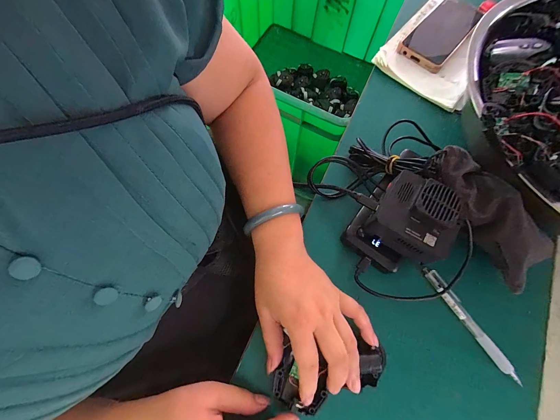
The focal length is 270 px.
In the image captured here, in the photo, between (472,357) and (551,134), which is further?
(472,357)

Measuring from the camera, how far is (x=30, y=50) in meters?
0.126

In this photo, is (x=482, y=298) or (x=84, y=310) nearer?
(x=84, y=310)

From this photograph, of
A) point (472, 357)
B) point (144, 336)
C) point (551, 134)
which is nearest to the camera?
point (144, 336)

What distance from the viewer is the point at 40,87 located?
130 millimetres

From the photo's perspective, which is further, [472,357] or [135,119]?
[472,357]

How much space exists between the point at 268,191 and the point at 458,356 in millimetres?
278

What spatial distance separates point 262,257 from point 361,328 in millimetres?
124

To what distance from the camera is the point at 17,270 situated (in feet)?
0.447

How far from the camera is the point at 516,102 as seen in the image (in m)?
0.269

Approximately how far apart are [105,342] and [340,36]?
1064mm

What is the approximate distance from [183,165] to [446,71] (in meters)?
0.440

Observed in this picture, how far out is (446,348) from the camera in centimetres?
29.8

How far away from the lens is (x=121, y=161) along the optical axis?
0.154 m

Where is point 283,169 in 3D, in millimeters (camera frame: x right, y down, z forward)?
(4, -47, 312)

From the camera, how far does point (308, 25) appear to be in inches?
39.54

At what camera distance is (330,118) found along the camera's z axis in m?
0.447

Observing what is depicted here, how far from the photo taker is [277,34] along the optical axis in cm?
101.2

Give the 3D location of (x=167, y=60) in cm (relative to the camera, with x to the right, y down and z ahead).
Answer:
(-6.7, -9.0, 16.0)

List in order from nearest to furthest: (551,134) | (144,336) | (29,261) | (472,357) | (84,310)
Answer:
(29,261) < (84,310) < (144,336) < (551,134) < (472,357)

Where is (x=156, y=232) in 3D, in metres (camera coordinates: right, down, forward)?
(-0.080, 0.015, 0.174)

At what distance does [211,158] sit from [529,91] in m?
0.324

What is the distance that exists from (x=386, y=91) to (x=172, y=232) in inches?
15.55
